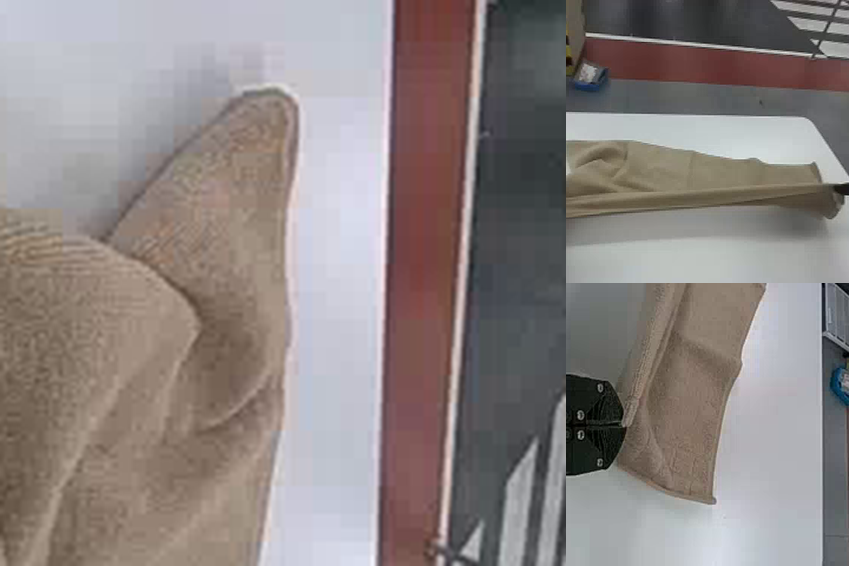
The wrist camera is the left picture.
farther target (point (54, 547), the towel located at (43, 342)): Point (54, 547)
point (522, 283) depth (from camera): 4.0 m
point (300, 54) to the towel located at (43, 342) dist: 0.2 m
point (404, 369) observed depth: 2.8 m
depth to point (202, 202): 0.3 m
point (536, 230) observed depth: 4.1 m
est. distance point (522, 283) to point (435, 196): 1.4 m
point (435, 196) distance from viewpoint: 2.8 m
